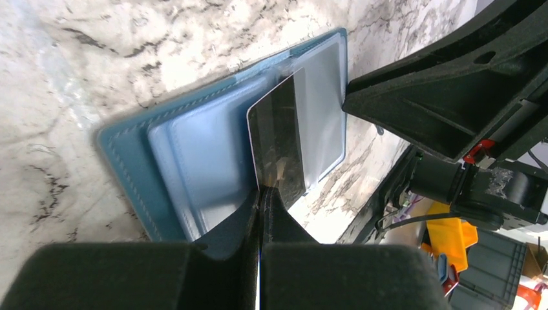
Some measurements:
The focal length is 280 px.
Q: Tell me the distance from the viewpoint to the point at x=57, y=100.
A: 8.1 centimeters.
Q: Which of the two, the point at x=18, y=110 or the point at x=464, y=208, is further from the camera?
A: The point at x=464, y=208.
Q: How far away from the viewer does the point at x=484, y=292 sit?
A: 205.2 centimeters.
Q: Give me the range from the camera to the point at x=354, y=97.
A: 18.6 centimeters.
